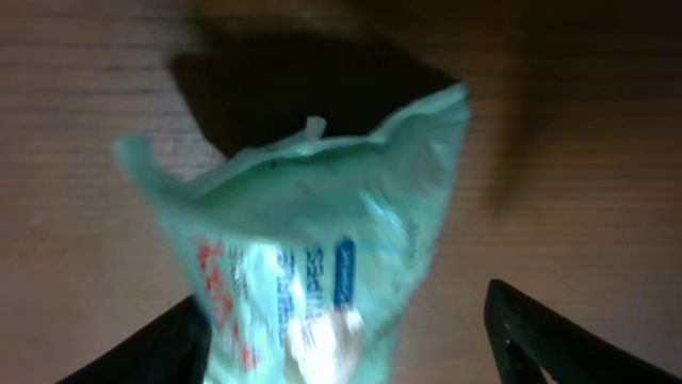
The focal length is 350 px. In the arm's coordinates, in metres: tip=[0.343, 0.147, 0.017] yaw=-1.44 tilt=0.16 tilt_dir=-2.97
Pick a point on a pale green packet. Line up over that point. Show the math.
Pale green packet: at (302, 228)
Going straight down, the gripper lands at: (337, 317)
Gap right in the picture ≈ -0.008 m
Gap up in the picture ≈ 0.034 m
Picture right, in the arm's axes = (cos(yaw), sin(yaw)) = (cos(-1.44), sin(-1.44)) = (0.130, -0.991)
Picture up, in the arm's axes = (-sin(yaw), cos(yaw)) = (0.991, 0.130)
Move = gap right × picture right + gap up × picture up = -0.008 × (0.130, -0.991) + 0.034 × (0.991, 0.130) = (0.033, 0.012) m
New position = tip + move = (0.343, 0.147) + (0.033, 0.012) = (0.376, 0.159) m
Length of the move = √(0.033² + 0.012²) = 0.035 m
Lined up already (within 0.02 m)? 0.035 ≥ 0.02, so no
